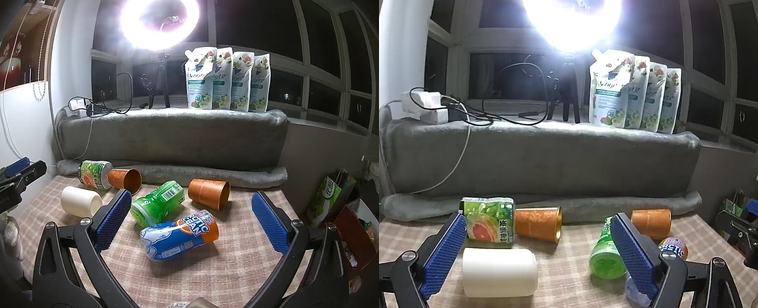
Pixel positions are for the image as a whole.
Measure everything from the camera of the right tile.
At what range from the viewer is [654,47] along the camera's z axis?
120.8 cm

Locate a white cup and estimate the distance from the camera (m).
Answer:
(499, 272), 0.202 m

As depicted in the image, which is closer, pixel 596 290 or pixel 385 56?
pixel 596 290

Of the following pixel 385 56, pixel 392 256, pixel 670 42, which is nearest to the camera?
pixel 392 256

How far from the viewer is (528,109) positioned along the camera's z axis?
3.718ft

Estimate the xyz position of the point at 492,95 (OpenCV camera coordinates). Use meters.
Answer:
(-0.440, -0.356, 1.089)

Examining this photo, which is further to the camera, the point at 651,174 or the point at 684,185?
the point at 684,185

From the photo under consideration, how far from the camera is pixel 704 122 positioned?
1462mm

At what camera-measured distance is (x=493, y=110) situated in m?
1.088

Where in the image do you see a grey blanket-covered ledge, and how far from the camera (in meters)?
(542, 155), 0.409 meters

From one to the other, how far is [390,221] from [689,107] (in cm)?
182.9

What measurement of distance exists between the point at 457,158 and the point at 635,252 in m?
0.389

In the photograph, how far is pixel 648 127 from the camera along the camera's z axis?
1.944ft

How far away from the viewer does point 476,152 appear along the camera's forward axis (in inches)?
14.75

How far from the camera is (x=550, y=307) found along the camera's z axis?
0.220 meters

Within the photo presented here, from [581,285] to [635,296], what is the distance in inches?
3.53

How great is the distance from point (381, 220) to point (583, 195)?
1.748 ft

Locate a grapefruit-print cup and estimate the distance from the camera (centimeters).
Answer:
(489, 222), 29.3 centimeters

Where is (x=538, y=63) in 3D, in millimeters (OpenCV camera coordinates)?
(-166, -537, 1080)

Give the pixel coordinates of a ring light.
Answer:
(567, 3)

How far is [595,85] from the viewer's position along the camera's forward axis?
0.548 metres
